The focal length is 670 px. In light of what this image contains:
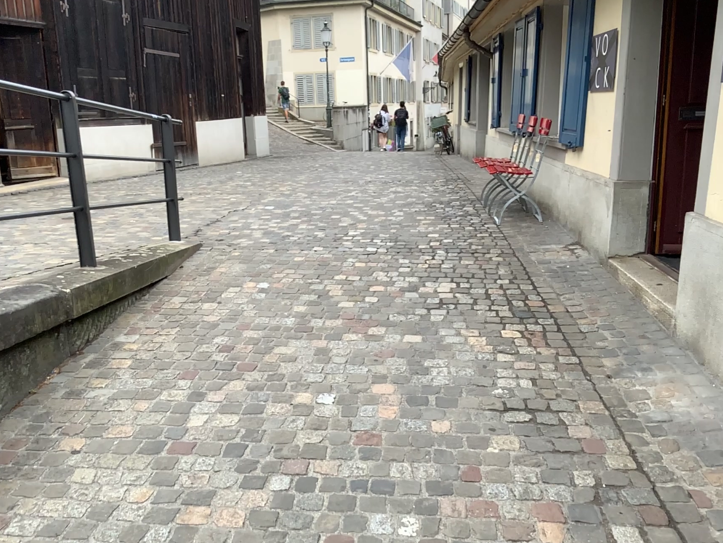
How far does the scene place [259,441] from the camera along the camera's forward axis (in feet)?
8.51

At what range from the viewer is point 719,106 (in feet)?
9.08

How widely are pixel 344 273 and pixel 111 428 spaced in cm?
225

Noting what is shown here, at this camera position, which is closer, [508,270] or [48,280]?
[48,280]

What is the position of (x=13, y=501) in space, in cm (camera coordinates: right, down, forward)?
(-117, 77, 225)

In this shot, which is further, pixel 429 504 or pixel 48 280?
pixel 48 280

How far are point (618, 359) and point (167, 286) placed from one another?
278cm

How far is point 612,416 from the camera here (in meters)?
2.72

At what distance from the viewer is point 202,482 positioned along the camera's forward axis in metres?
2.35

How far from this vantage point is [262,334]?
3624 mm

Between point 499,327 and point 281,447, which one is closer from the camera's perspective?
point 281,447

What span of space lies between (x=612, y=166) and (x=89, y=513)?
11.9 feet

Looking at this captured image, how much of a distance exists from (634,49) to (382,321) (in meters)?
2.31

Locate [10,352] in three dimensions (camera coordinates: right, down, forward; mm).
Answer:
(-1529, 354, 2908)

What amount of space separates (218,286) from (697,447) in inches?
116

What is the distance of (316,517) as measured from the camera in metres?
2.16

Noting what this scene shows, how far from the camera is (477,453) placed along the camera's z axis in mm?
2489

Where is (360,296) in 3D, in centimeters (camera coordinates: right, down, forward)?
(-1, 15, 421)

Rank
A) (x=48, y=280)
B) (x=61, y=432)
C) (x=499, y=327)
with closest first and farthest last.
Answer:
1. (x=61, y=432)
2. (x=48, y=280)
3. (x=499, y=327)

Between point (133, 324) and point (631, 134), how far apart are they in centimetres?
326

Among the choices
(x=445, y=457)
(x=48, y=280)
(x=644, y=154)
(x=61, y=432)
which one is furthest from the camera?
(x=644, y=154)

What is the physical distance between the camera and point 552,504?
7.20ft

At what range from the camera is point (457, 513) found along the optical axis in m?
2.16
